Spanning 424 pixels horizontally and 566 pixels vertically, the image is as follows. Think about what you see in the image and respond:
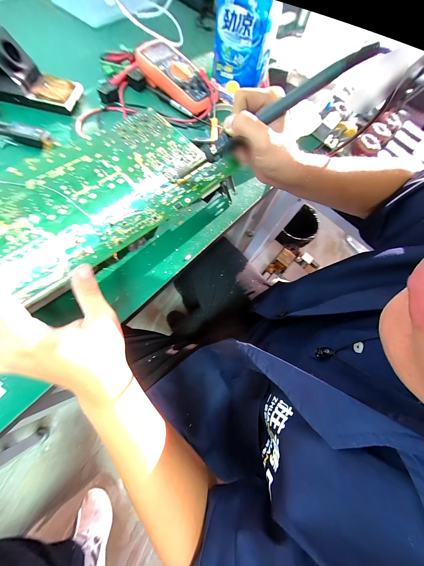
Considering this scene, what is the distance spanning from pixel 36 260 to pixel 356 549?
1.166 feet

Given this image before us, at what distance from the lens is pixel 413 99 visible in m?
0.395

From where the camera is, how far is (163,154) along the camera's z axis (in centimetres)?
26.7

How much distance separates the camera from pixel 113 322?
0.608 feet

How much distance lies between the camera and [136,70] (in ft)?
1.261

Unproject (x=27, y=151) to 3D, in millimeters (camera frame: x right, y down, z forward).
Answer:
(-311, -221, 306)

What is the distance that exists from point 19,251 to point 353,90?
737 millimetres

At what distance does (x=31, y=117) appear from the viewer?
325 mm

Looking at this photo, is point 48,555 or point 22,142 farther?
point 48,555

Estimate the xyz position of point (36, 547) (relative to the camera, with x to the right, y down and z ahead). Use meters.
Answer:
(-0.444, 0.669, 0.459)

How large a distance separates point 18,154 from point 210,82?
0.380 meters

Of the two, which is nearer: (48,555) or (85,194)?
(85,194)

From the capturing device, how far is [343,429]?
0.419 ft

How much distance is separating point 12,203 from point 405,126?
759 mm

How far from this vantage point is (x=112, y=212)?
235mm

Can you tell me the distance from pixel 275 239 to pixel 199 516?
1005 millimetres

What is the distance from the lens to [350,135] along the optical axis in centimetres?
40.3

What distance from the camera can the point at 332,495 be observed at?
12.6 cm

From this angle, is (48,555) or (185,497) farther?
(48,555)

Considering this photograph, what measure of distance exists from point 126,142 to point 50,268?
21.5cm

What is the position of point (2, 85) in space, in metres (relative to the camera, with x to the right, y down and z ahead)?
(-0.359, -0.337, 0.310)

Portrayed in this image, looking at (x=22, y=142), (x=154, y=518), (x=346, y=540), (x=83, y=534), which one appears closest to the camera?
(x=346, y=540)

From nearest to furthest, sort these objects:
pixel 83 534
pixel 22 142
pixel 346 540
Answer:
pixel 346 540 < pixel 22 142 < pixel 83 534
